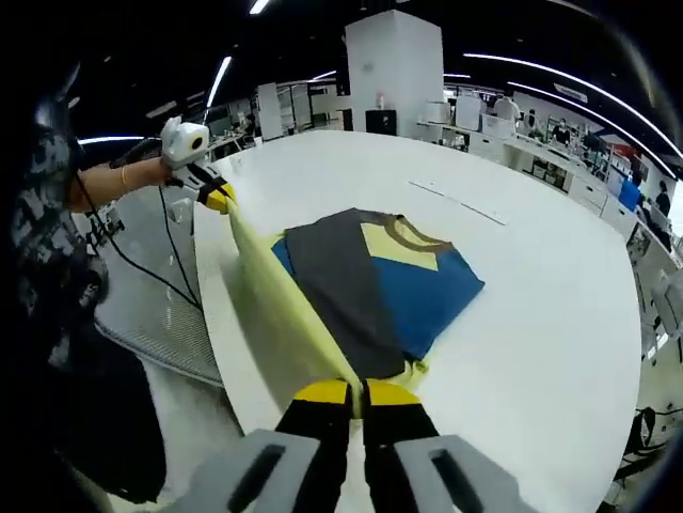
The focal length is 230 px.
[INFO] viewer distance to the surface at column 216, row 108: 13 ft.
[INFO] camera-to-surface at column 294, row 131 distance: 18 ft.
[INFO] the surface at column 443, row 135 → the garment at column 374, row 283 length: 11 ft.
